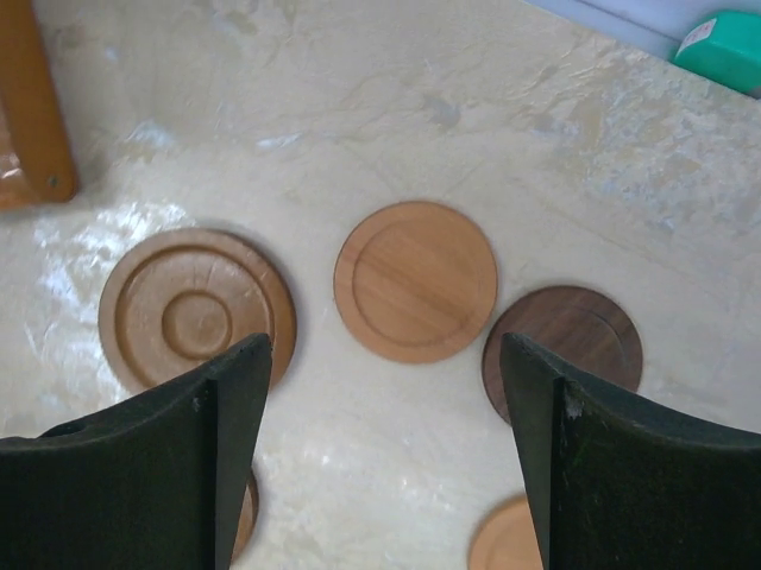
Q: If you want to line up with the light orange coaster at pixel (503, 545), is it a left or a right move?
A: right
Q: Work out how far left or right the orange-brown coaster at pixel (416, 267) is from the claw. Report lengths in centimetres.
A: right by 1.7 cm
